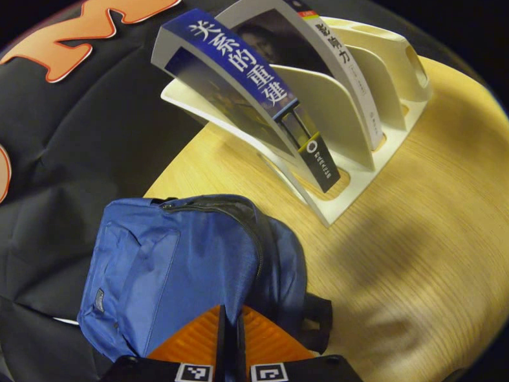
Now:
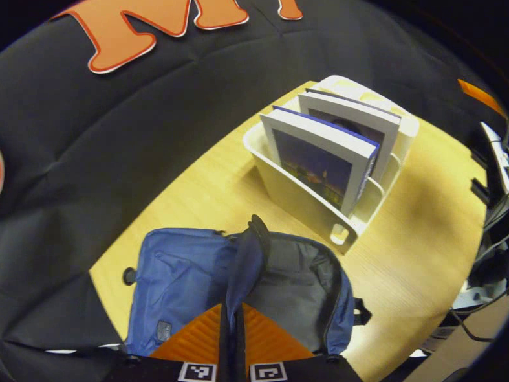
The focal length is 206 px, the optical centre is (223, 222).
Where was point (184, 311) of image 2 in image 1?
[116, 280]
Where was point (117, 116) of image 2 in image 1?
[84, 106]
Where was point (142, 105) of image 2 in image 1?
[103, 93]
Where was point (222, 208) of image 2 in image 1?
[200, 177]
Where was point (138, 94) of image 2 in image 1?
[95, 85]
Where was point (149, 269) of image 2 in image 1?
[103, 238]
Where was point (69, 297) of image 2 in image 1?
[84, 271]
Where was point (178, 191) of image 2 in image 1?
[171, 167]
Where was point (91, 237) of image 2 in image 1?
[94, 213]
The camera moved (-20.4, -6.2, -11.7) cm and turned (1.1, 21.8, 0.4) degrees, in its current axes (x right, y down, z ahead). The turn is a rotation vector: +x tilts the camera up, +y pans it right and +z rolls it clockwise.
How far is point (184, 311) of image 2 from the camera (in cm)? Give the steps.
Same point in image 1: (116, 280)
Lens distortion: too large to triangulate
Estimated depth ≈ 32.5 cm
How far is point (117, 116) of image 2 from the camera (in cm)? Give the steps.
Same point in image 1: (84, 106)
Lens distortion: too large to triangulate
Estimated depth ≈ 28.8 cm
